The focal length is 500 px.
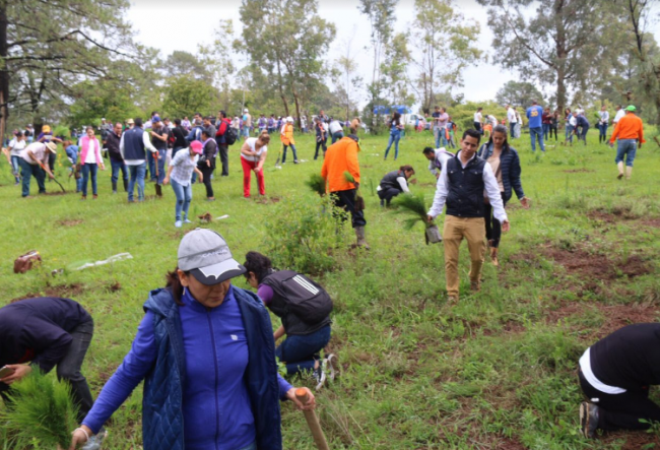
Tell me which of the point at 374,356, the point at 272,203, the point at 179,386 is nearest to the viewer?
the point at 179,386

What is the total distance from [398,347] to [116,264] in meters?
5.02

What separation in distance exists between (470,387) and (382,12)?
33.4 metres

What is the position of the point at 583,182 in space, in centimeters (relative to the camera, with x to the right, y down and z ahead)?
(590, -99, 1156)

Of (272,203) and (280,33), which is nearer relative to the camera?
(272,203)

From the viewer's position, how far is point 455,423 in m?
3.66

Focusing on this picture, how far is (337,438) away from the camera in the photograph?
11.8 ft

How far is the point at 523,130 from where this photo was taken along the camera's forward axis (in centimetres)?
3075

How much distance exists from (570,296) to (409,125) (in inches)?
952

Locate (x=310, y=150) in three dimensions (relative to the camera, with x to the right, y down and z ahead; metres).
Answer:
(-0.84, -3.13, 20.98)

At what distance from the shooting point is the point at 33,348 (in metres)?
3.38

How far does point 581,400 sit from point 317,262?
148 inches

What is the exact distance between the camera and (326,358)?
179 inches

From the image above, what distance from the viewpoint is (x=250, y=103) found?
38.2m

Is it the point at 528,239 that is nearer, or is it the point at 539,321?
the point at 539,321

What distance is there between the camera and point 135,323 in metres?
5.61

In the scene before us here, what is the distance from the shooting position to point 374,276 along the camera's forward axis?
620cm

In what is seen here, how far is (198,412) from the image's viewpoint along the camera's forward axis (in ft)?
7.24

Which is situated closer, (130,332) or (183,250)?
(183,250)

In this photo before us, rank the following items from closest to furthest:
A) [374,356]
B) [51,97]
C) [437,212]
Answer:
[374,356], [437,212], [51,97]

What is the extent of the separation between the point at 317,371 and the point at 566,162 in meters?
12.9

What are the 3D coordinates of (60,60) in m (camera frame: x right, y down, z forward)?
(-10.86, -6.62, 20.00)

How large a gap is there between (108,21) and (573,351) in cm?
2108
